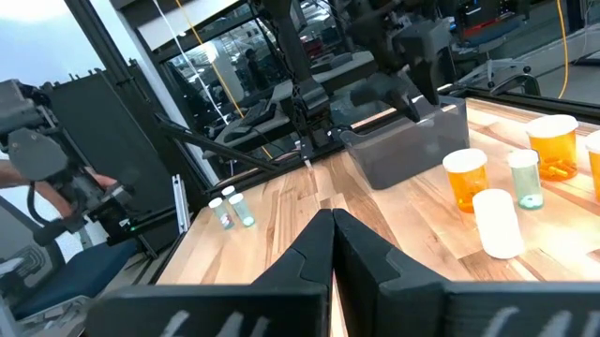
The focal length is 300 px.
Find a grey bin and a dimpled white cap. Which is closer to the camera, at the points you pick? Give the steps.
Grey bin: at (395, 153), depth ~ 46.8 cm
Dimpled white cap: at (216, 202), depth ~ 59.4 cm
Compare the depths: 46.8 < 59.4
Closer to the camera: grey bin
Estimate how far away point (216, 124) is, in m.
3.632
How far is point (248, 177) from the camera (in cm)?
80.2
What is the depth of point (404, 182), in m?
0.487
